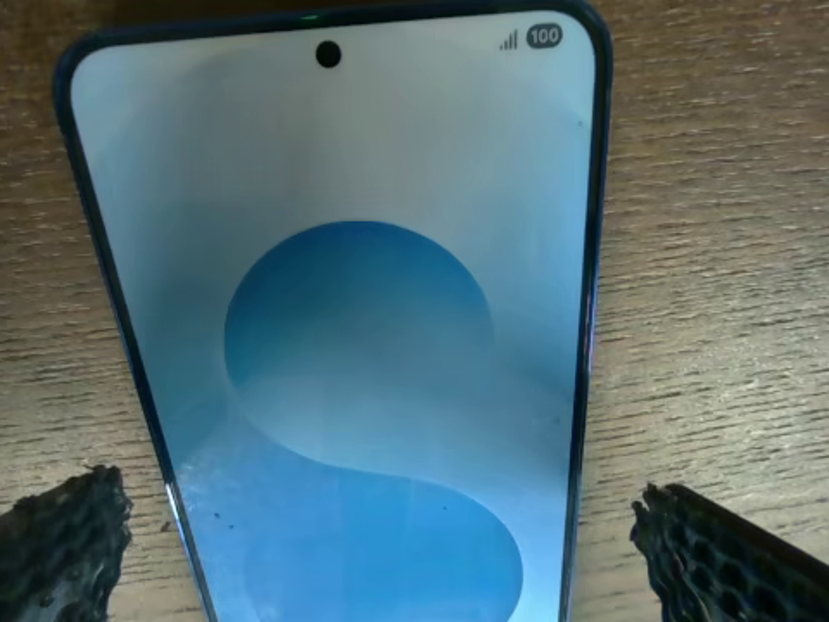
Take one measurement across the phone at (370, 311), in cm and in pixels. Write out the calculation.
True size ≈ 7.7 cm
Edges: (116, 311), (593, 311)
Size in the image = 593 - 116 = 477 px
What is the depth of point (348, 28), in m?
0.073
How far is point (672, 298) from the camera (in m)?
0.102
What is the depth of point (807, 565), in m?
0.066
